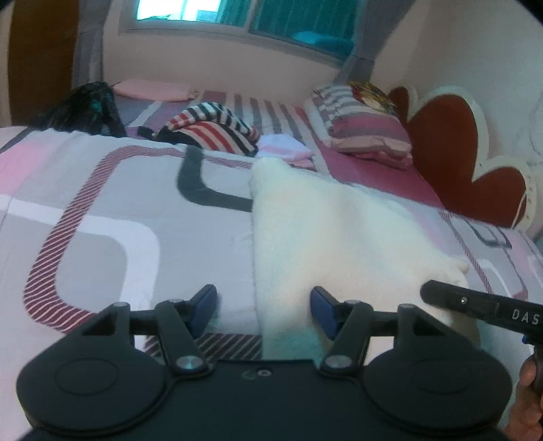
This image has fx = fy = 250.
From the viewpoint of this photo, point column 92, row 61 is 1.07 m away.
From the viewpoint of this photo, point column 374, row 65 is 1.44 m away.
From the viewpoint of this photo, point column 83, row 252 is 0.16 m away.
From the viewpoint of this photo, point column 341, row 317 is 0.10 m away.
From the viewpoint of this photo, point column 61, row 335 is 0.11 m away.
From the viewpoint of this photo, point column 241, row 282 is 0.19 m away.
